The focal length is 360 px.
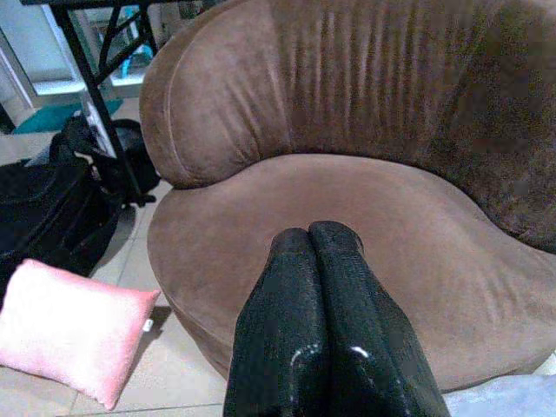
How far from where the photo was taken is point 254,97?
76.1 centimetres

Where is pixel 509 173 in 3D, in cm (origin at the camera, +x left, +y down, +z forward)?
(-38.2, -5.8, 58.4)

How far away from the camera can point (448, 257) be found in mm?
555

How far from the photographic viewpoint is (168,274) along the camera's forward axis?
1.994 ft

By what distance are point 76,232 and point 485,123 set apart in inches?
43.12

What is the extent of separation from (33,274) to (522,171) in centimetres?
108.5

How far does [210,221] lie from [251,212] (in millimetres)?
78

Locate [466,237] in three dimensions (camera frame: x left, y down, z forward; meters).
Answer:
(-0.314, 0.049, 0.594)

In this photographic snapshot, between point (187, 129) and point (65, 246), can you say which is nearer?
point (187, 129)

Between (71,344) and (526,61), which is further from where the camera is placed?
(71,344)

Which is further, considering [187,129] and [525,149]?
[187,129]

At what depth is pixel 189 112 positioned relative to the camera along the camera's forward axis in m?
0.690

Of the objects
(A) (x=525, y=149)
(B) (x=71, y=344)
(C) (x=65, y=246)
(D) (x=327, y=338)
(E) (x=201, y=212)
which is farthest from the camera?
(C) (x=65, y=246)

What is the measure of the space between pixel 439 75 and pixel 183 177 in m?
0.547

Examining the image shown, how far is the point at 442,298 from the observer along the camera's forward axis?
0.507 meters

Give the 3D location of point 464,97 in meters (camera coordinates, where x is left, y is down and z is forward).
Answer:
(-0.342, -0.205, 0.652)

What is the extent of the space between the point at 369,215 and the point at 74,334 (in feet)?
2.367

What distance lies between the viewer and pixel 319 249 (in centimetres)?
8.0

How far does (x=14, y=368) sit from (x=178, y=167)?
0.659 m

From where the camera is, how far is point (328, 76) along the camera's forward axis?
2.468ft

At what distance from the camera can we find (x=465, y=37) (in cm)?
64.3

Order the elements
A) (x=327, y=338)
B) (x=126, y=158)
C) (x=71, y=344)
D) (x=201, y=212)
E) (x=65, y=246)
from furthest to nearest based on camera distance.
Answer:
(x=126, y=158) > (x=65, y=246) > (x=71, y=344) > (x=201, y=212) > (x=327, y=338)

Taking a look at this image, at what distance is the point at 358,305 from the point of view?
2.45 inches
